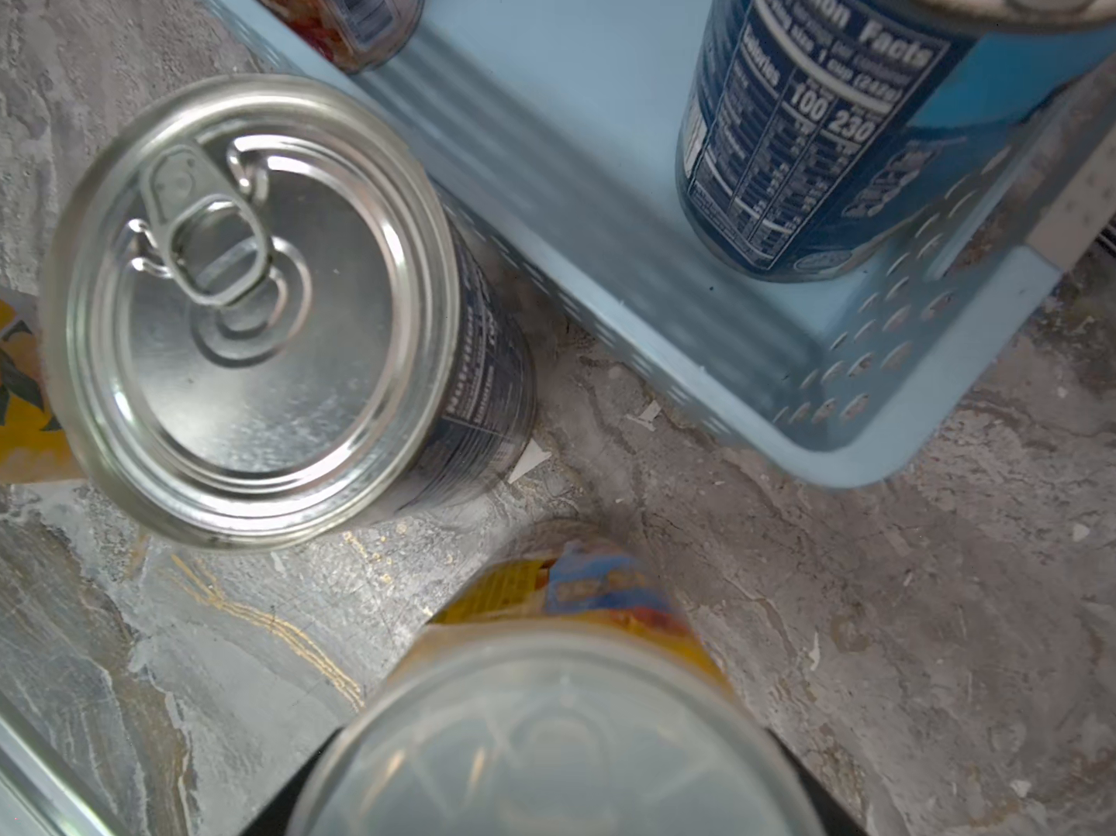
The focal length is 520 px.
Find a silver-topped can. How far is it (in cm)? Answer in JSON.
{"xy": [288, 359], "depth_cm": 10.3}
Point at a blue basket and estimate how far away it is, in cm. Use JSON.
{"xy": [531, 94], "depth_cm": 20.8}
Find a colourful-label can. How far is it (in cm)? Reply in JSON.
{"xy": [851, 104], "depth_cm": 10.7}
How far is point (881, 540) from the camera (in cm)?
19.1
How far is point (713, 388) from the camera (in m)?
0.12
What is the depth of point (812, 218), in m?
0.15
